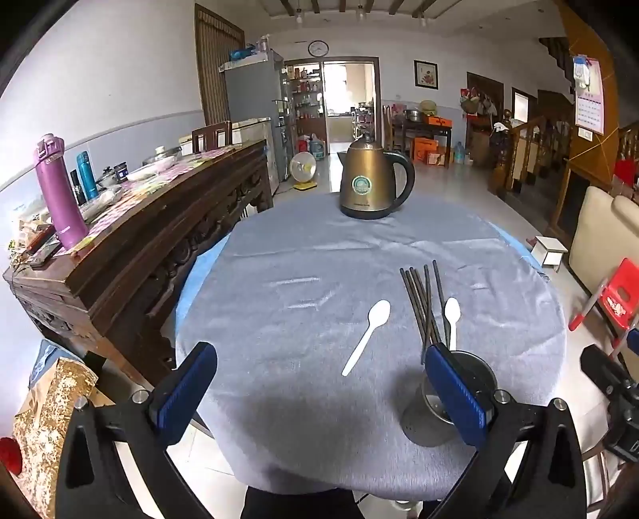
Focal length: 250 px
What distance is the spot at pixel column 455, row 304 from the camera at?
15.3 in

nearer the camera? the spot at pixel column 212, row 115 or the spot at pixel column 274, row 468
the spot at pixel column 274, row 468

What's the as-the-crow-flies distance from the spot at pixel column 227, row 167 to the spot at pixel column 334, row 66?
176.2 in

